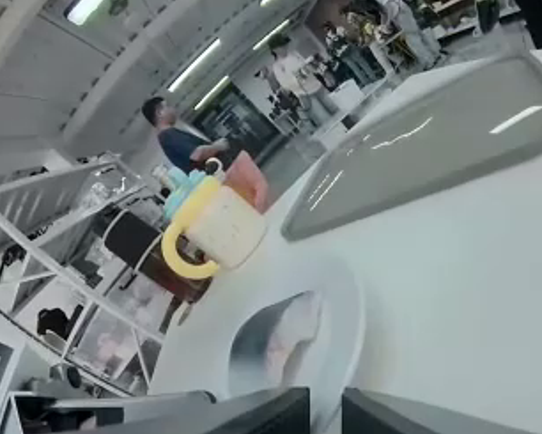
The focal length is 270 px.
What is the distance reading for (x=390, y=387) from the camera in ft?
0.374

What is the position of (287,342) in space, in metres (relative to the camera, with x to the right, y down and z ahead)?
(0.007, 0.069, 0.138)

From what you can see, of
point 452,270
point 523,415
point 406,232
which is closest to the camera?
point 523,415

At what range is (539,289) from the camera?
0.080 m

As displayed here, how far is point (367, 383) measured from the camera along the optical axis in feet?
0.413

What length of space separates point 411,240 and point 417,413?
130 millimetres

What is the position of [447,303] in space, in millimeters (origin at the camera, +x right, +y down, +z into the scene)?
(95, 46, 119)

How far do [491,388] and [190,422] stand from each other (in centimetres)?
12.1

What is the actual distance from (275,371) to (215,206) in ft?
1.062

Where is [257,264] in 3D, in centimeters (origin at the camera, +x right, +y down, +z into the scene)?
(-2.0, 6.6, 37.4)

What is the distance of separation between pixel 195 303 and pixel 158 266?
93 mm

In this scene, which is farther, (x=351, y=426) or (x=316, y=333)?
(x=316, y=333)

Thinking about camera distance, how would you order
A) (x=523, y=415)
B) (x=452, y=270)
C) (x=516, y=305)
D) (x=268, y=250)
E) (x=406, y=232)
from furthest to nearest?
(x=268, y=250) → (x=406, y=232) → (x=452, y=270) → (x=516, y=305) → (x=523, y=415)

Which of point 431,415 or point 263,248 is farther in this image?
point 263,248

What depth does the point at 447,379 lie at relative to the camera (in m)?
0.093

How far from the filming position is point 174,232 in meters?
0.431

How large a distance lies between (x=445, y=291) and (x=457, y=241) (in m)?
0.035

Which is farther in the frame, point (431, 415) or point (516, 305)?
point (516, 305)

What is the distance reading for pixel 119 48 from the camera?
278.1 cm

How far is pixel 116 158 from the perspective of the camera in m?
2.369

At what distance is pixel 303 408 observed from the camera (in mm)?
88

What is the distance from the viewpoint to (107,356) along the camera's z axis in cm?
148.8

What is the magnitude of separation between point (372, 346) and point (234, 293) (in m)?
0.249
